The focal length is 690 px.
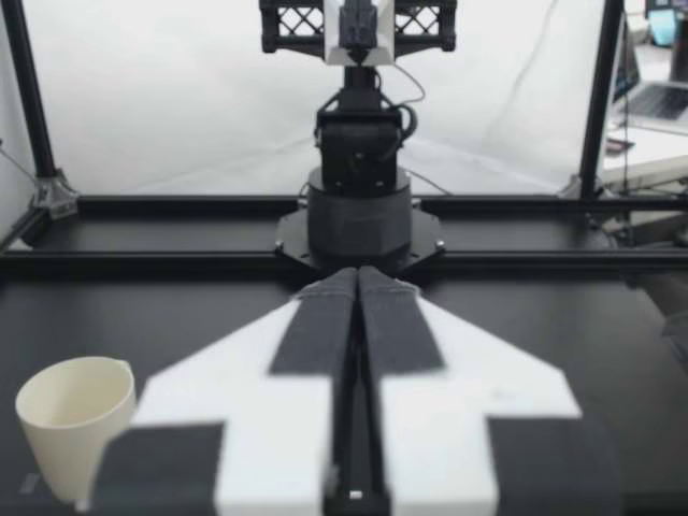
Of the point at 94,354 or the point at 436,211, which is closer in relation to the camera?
the point at 94,354

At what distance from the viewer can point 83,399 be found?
0.497 m

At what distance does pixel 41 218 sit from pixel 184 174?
0.227 meters

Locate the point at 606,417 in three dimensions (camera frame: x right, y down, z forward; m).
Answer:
(0.196, 0.132, 0.557)

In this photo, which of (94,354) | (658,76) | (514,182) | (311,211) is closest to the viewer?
(94,354)

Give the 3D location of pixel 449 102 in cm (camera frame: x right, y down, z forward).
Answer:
(11.9, -21.4, 96.6)

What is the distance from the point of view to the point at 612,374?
607 millimetres

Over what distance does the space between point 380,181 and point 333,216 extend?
0.064m

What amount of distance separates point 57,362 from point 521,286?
0.468 metres

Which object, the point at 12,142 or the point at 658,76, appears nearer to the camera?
the point at 12,142

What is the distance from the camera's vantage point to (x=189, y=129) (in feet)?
3.295

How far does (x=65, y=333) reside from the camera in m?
0.663

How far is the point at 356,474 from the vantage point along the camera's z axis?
0.487 m

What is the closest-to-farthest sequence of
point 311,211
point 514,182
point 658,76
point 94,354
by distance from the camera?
point 94,354
point 311,211
point 514,182
point 658,76

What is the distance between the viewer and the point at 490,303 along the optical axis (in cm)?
71.2

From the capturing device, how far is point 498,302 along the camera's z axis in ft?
2.344

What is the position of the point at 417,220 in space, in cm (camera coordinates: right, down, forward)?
(6.3, -4.1, 82.5)

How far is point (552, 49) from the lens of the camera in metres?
0.901

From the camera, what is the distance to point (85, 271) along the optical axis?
76.7 centimetres

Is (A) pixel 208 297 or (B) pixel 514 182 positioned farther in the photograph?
(B) pixel 514 182

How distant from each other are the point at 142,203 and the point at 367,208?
1.137ft

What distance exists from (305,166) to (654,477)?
0.732 meters

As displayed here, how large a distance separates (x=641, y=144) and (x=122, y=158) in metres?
0.826
